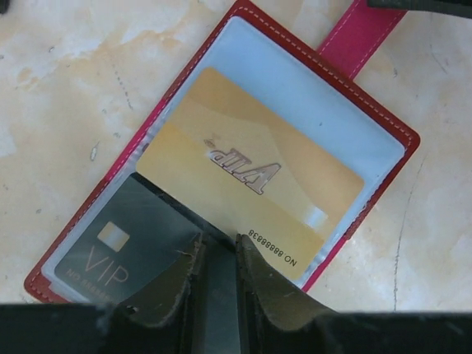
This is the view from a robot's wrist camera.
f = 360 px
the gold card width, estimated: 2 inches.
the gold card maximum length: 3 inches.
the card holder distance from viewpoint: 6 inches.
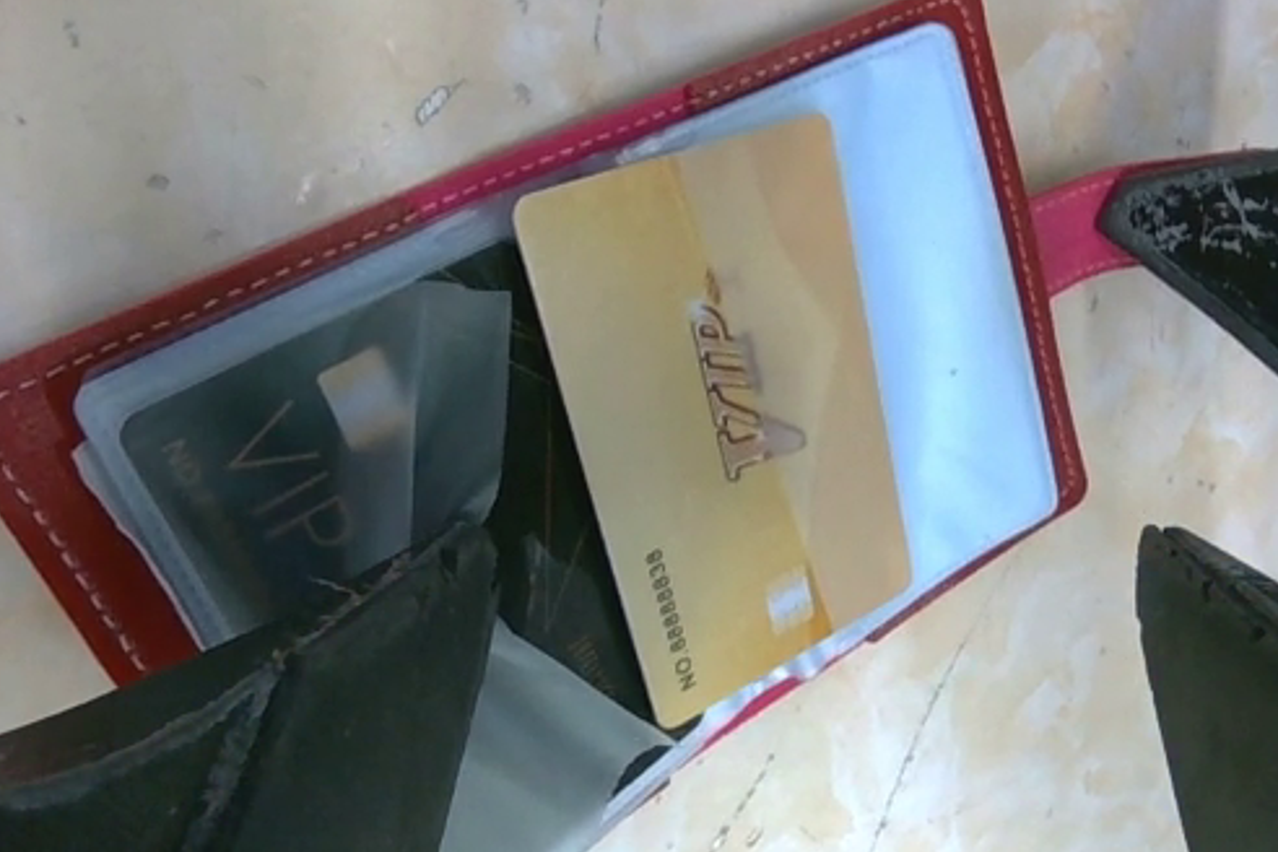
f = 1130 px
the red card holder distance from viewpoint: 5 inches.
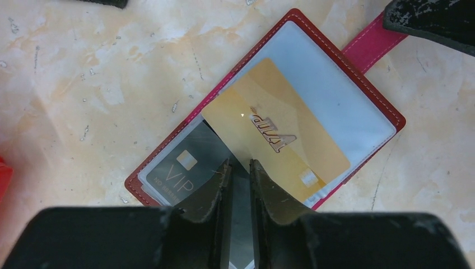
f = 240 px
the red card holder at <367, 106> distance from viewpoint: 6 inches.
